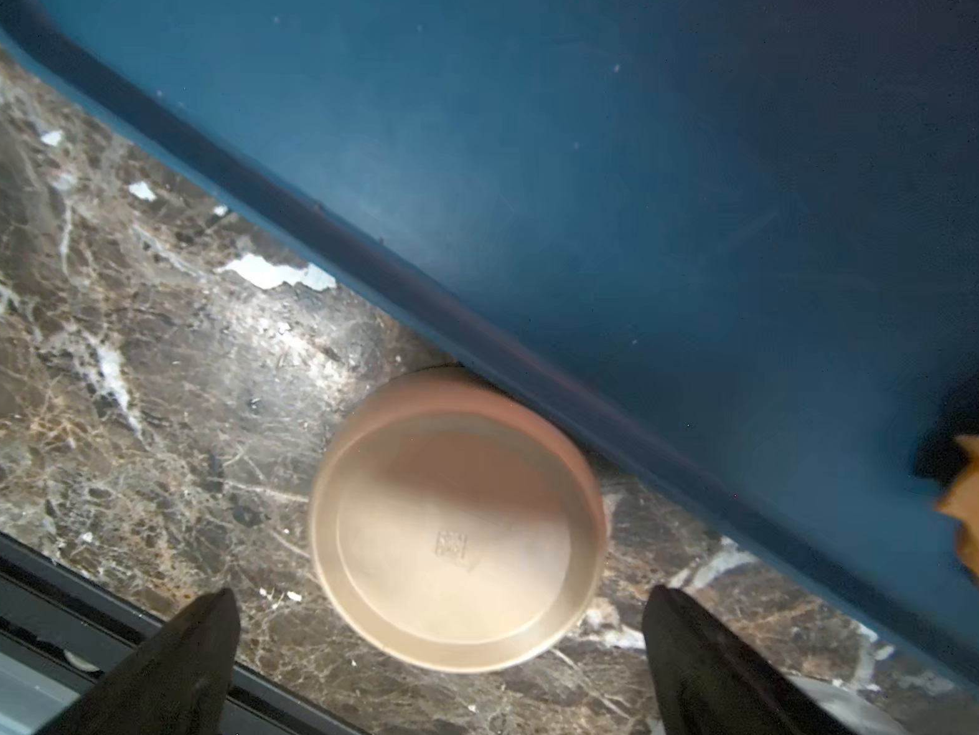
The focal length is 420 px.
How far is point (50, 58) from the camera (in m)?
0.093
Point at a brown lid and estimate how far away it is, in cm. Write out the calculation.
Position in the image: (508, 567)
Edge pixels: (385, 650), (527, 409)
Apparent size = √((527 - 385)² + (650 - 409)²) = 280 px
Actual size ≈ 7.1 cm
Distance from the camera = focal length · actual size / apparent size = 420 · 7.1 / 280 = 10.7 cm
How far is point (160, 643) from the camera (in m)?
0.075
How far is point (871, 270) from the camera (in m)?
0.095
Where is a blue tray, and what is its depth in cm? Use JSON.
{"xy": [694, 207], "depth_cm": 9.5}
